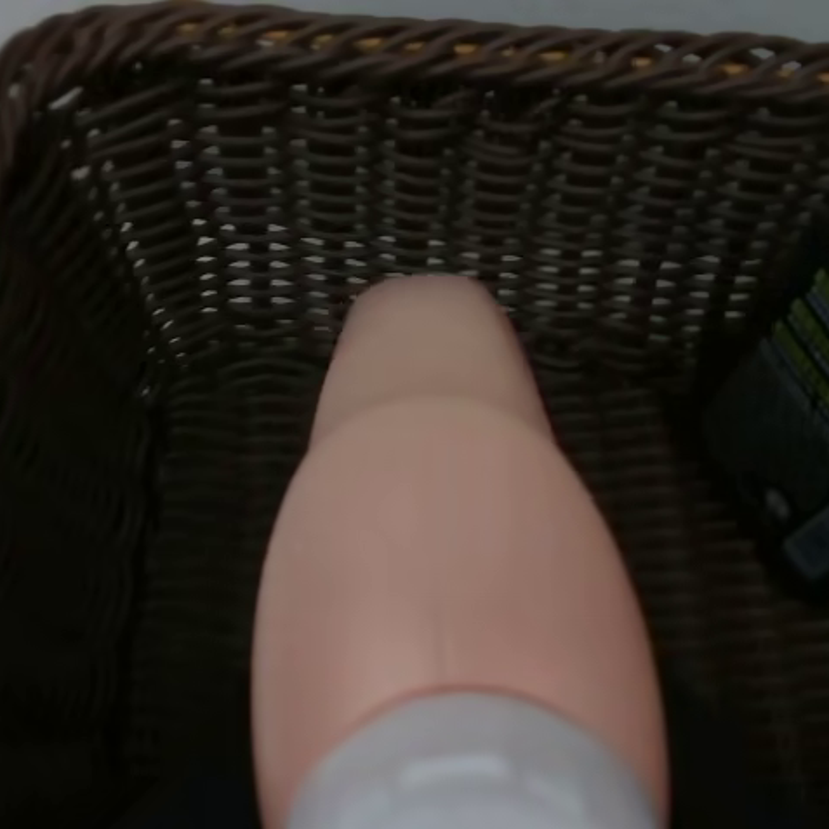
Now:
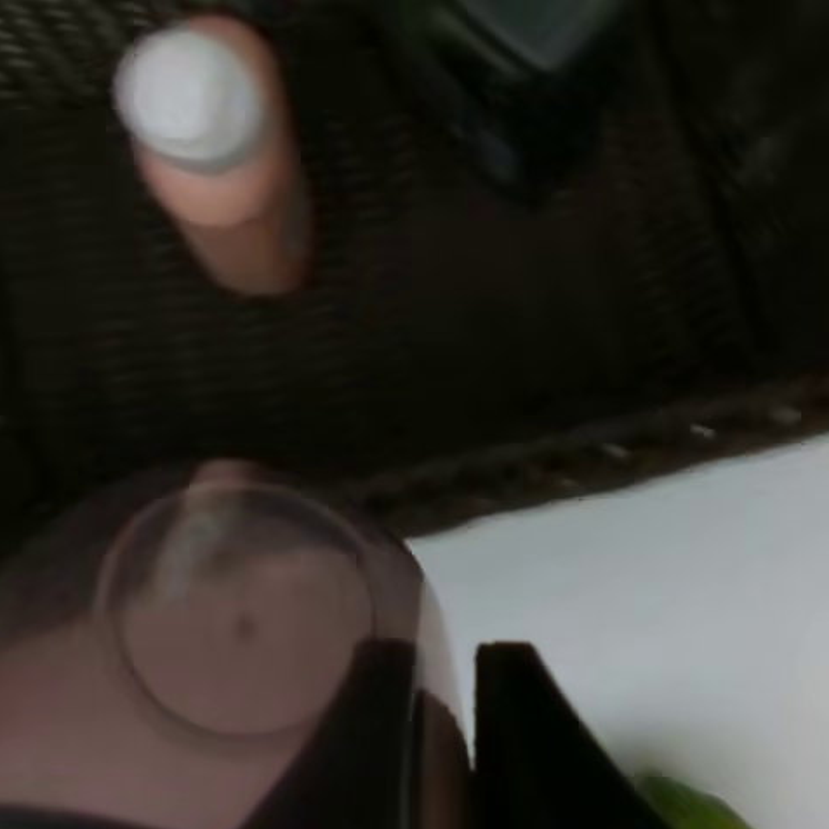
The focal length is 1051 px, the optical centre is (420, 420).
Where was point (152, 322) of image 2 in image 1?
[254, 558]
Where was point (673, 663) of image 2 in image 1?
out of view
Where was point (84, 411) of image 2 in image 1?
[149, 652]
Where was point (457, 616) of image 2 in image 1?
out of view
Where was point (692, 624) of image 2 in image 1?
out of view
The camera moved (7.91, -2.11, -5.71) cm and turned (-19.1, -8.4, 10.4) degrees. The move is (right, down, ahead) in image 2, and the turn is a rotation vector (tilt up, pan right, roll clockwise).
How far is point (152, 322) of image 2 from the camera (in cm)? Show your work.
Same point in image 1: (254, 558)
Lens distortion: small
Without the rotation = (254, 558) rotated by (19.1, 8.4, -10.4) degrees = (405, 219)
Disparity in x = 405 - 152 = 253 px
Pixels from centre = 405 - 420 = -15 px
Depth = (focal length · move right - pixels from centre · move ahead) / disparity = (1051 · 7.91 - (-15) · (-5.71)) / 253 = (8313.41 - 85.65) / 253 = 8227.76 / 253 = 32.5 cm
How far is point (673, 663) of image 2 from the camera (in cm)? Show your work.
Same point in image 1: out of view, so can't triangulate
Depth by eye ≈ 30.2 cm
